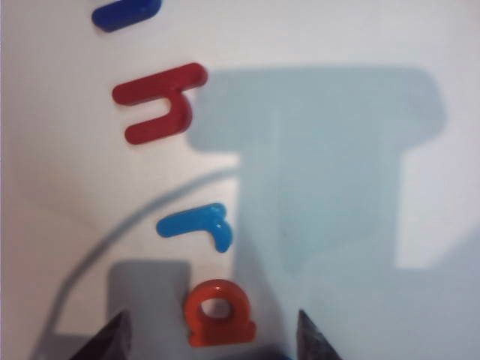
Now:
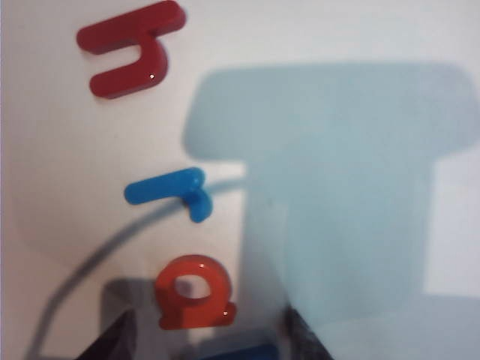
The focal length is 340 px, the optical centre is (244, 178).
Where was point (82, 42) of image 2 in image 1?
[117, 97]
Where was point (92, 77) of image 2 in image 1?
[127, 128]
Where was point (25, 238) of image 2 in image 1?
[65, 268]
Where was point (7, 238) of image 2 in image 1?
[48, 269]
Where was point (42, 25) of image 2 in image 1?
[79, 81]
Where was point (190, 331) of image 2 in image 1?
[216, 347]
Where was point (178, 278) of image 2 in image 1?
[205, 300]
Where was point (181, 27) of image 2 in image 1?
[204, 83]
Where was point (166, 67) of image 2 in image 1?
[191, 117]
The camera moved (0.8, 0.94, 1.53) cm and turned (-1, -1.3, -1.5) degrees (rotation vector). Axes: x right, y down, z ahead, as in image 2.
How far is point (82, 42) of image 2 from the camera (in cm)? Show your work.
Match in image 1: (117, 97)
Lens distortion: small
Corrected for the turn = (117, 97) rotated by (1, 1.3, 1.5) degrees = (127, 88)
Shift in y = 88 - 42 = 46 px
Pixels from centre = 88 - 178 = -90 px
Depth = (focal length × move down - pixels from centre × move ahead) / shift = (340 × 0.94 - (-90) × 1.53) / 46 = (319.6 - (-137.7)) / 46 = 457.3 / 46 = 9.9 cm
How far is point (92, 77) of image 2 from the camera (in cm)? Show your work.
Match in image 1: (127, 128)
Lens distortion: small
Corrected for the turn = (127, 128) rotated by (1, 1.3, 1.5) degrees = (137, 119)
Shift in x = 137 - 92 = 45 px
Pixels from centre = 137 - 244 = -107 px
Depth = (focal length × move right - pixels from centre × move ahead) / shift = (340 × 0.8 - (-107) × 1.53) / 45 = (272 - (-163.71)) / 45 = 435.71 / 45 = 9.7 cm
